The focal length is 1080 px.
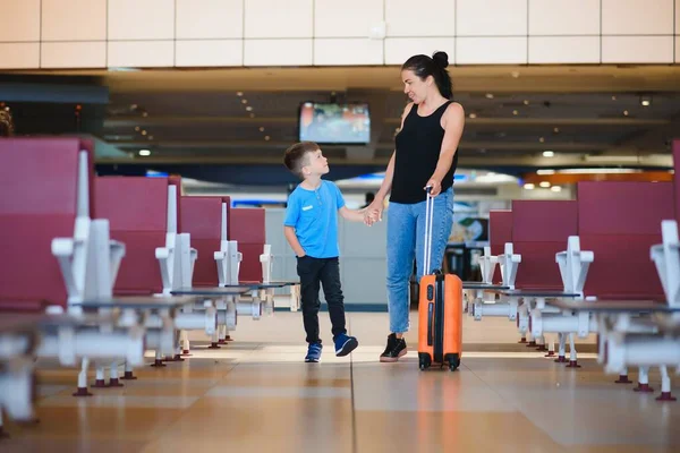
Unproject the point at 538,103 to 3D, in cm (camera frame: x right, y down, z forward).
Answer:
(340, -210, 1852)

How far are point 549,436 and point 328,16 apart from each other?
10362 millimetres

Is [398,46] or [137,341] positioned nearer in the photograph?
[137,341]

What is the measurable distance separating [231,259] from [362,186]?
21373 mm

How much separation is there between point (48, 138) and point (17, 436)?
1.06 meters

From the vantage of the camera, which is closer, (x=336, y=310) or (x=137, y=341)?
(x=137, y=341)

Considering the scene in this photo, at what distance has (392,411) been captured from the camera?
14.3 feet

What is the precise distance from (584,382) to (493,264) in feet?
12.4

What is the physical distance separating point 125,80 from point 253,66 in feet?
9.51

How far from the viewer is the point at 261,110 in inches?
771

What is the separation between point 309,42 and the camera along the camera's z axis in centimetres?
1355

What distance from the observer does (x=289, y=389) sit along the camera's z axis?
5.27 m

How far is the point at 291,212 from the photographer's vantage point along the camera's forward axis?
6641 mm

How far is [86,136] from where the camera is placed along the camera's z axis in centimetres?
2053

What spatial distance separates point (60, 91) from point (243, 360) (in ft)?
32.4

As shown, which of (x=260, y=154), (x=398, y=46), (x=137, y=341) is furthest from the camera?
(x=260, y=154)

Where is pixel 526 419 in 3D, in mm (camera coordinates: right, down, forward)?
(723, 749, 4195)

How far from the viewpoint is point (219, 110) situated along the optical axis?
19.6m

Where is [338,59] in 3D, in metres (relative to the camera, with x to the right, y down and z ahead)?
(-0.02, -2.08, 13.46)

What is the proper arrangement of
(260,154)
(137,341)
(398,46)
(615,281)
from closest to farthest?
(137,341) < (615,281) < (398,46) < (260,154)

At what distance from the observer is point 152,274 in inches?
244

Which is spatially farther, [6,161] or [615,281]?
[615,281]

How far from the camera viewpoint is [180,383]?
5.54 metres
